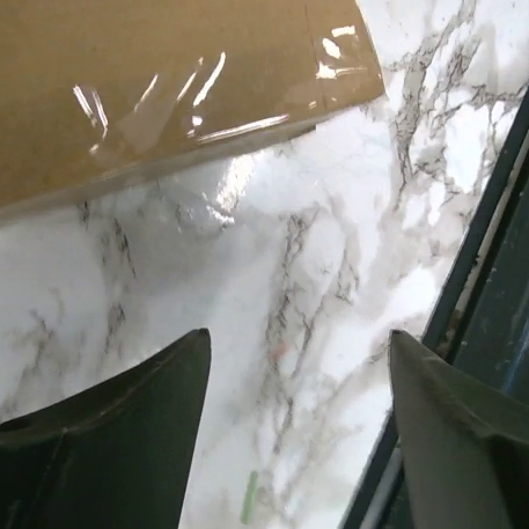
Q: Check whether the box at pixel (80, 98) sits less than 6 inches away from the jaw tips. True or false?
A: true
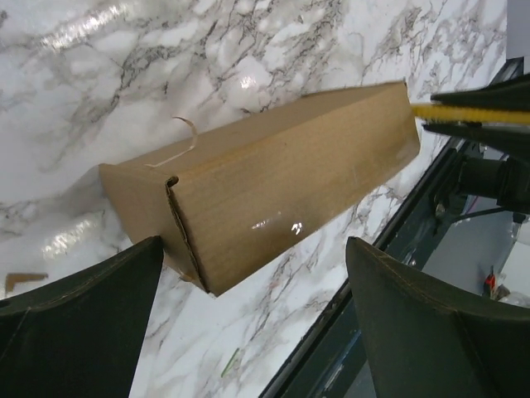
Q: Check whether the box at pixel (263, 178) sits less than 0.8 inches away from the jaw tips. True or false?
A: false
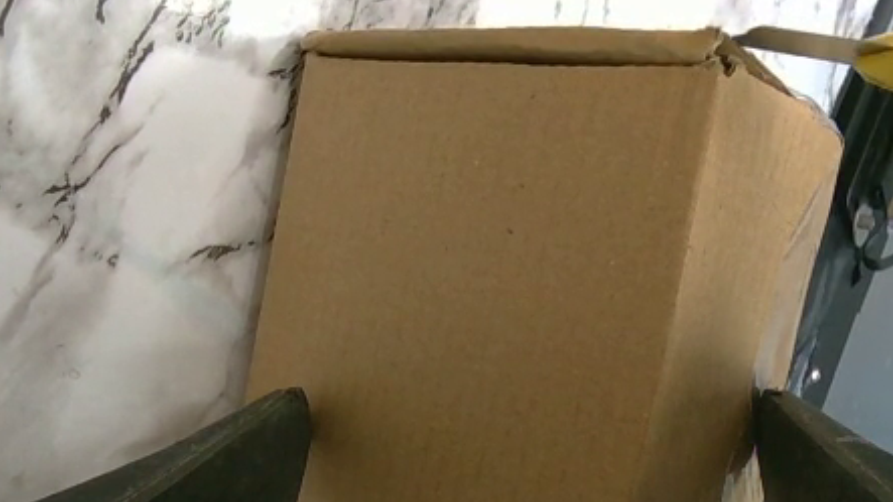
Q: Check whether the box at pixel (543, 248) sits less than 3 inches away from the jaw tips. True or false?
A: true
